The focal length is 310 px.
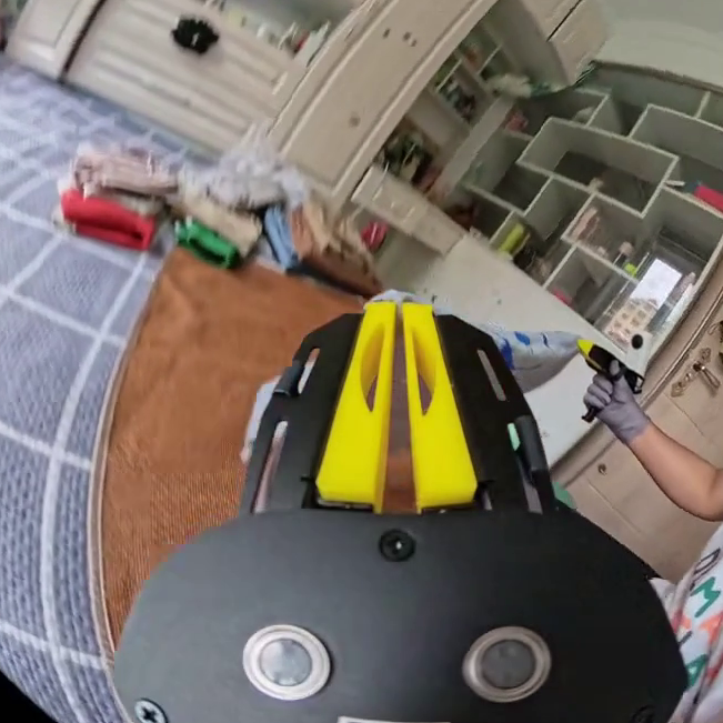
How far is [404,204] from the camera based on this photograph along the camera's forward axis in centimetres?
258.5

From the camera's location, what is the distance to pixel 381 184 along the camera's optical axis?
2.37m

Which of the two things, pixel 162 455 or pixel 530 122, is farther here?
pixel 530 122

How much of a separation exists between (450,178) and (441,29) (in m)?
1.91

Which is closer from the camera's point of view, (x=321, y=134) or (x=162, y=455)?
(x=162, y=455)

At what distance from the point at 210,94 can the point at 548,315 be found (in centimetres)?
322.2

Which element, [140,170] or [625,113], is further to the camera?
[625,113]

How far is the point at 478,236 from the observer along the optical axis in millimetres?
3161

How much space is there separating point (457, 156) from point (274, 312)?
3.48m

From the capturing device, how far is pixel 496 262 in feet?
9.42

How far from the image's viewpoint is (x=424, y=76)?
1.83 meters

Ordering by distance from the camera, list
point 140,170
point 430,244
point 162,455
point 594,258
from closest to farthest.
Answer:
point 162,455, point 140,170, point 594,258, point 430,244

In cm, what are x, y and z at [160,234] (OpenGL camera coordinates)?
(-79.1, 44.4, -100.9)

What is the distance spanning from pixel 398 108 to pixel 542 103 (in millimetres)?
2499

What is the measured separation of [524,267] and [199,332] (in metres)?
3.06

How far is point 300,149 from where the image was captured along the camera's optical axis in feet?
6.62

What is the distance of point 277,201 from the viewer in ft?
5.51

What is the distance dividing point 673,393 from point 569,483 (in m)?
1.10

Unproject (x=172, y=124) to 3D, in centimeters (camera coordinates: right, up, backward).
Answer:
(-141.0, 155.8, -157.1)

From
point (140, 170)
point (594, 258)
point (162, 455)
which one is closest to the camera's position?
point (162, 455)

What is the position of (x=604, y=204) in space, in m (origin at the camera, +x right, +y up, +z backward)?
(2.265, 1.387, -2.088)

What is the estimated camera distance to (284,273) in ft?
4.67

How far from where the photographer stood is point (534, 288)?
99.91 inches
